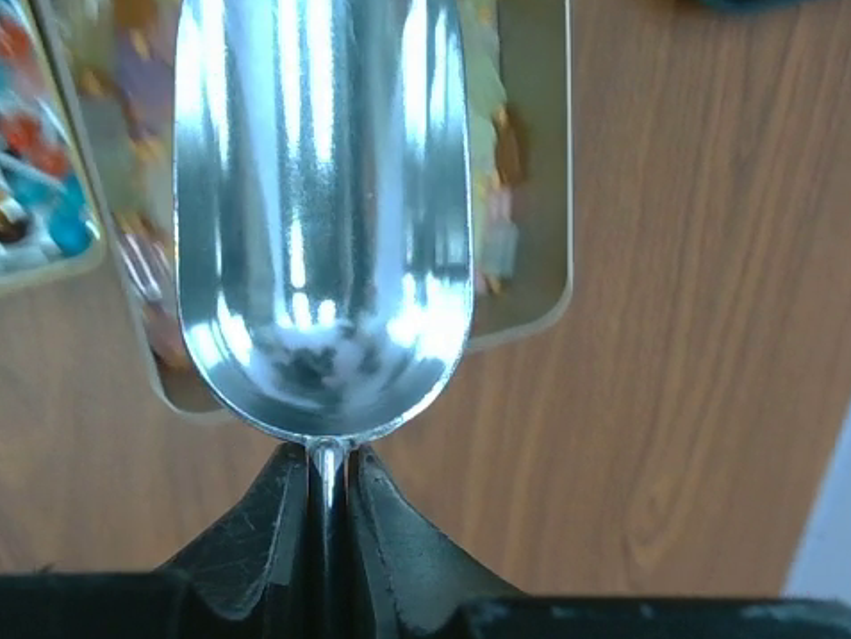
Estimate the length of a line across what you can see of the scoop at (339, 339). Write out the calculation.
Real span ≈ 4.8 cm
Opposite edges: (188, 344), (466, 336)
Apparent span = √((466 − 188)² + (344 − 336)²) = 278 px
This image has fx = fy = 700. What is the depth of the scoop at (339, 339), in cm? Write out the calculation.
Depth = focal length × real span ÷ apparent span = 700 × 4.8 ÷ 278 = 12.1 cm
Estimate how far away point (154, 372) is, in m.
0.28
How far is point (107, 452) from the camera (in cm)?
33.8
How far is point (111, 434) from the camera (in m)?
0.34
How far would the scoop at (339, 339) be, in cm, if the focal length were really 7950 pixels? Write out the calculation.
Depth = focal length × real span ÷ apparent span = 7950 × 4.8 ÷ 278 = 137.3 cm
